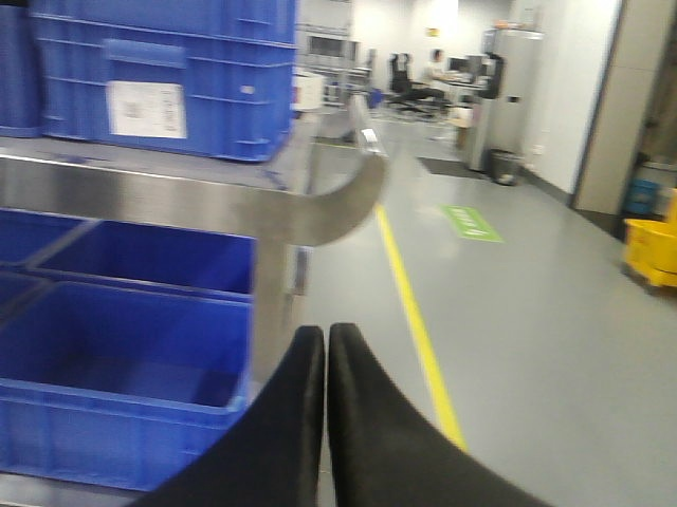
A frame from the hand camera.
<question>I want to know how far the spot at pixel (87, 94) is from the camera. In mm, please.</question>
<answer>678 mm.</answer>
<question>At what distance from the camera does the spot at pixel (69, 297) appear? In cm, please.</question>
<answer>98.3 cm.</answer>
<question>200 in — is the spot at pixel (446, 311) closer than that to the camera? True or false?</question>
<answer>True.</answer>
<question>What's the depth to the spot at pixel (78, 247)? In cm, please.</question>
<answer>114.0 cm.</answer>
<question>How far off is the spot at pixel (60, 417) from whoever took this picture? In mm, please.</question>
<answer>706 mm.</answer>
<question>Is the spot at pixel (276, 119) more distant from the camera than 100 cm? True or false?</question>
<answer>False.</answer>
